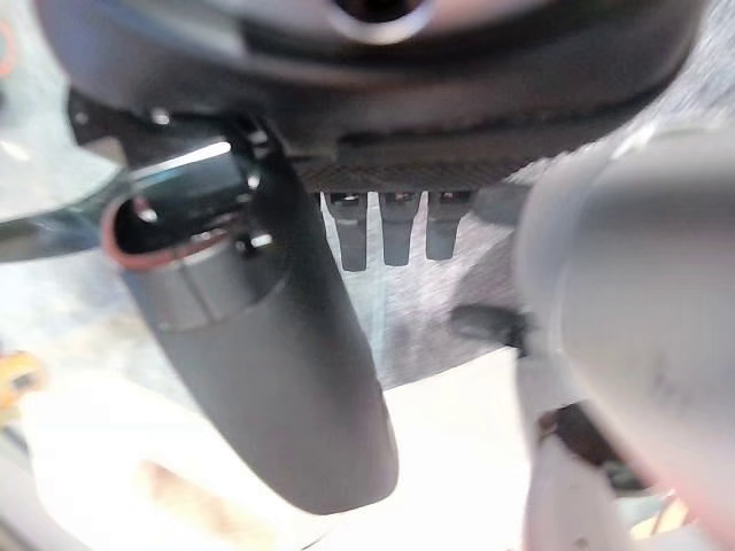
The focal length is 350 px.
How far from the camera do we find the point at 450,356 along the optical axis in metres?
0.69

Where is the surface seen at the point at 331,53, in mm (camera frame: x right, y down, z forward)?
(-4, -28, 41)

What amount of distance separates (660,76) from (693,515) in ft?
0.47

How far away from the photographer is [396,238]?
15.4 cm

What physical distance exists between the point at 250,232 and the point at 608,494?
1.232 feet

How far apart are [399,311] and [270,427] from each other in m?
0.62

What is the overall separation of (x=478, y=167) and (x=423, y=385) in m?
0.73

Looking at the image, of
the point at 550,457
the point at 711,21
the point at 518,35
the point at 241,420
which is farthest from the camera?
the point at 711,21

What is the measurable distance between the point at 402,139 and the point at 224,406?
2.23 inches

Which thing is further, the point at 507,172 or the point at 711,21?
the point at 711,21

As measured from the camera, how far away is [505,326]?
61.6 centimetres

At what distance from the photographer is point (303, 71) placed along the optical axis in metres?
0.04

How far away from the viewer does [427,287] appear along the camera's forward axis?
25.78 inches

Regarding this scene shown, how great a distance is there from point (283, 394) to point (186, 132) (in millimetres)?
45

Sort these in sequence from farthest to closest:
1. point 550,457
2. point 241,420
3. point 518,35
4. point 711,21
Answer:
point 711,21 → point 550,457 → point 241,420 → point 518,35

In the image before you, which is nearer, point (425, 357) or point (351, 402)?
point (351, 402)

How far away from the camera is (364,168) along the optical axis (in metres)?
0.07

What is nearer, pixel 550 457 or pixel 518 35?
pixel 518 35

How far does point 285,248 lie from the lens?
0.05 metres

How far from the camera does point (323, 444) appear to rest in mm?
75

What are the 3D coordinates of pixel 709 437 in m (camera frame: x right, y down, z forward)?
(0.108, 0.048, 0.108)

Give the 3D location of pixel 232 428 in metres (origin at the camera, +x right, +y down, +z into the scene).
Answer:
(-0.027, 0.029, 0.069)

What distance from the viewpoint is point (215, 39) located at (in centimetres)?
4.0
